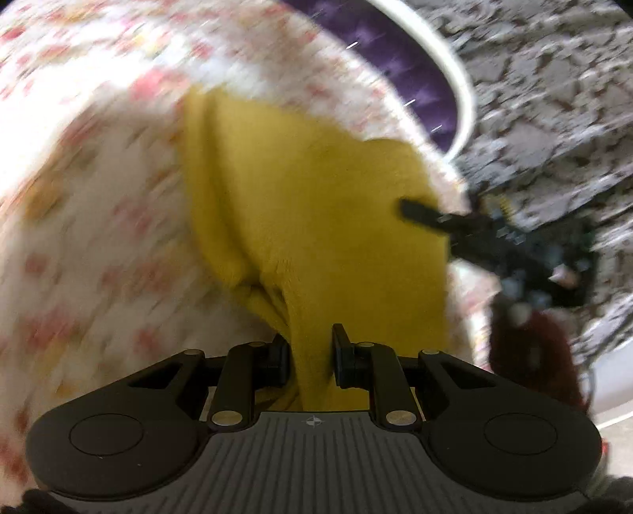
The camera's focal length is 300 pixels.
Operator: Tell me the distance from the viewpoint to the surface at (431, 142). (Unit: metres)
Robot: 0.620
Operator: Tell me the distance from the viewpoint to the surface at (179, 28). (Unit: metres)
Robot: 0.181
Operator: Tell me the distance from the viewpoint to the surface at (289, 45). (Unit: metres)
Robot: 0.316
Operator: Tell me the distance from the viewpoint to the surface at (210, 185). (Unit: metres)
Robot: 0.144
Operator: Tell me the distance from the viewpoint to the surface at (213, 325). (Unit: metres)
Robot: 0.131
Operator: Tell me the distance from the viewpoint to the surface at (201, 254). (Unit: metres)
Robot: 0.139
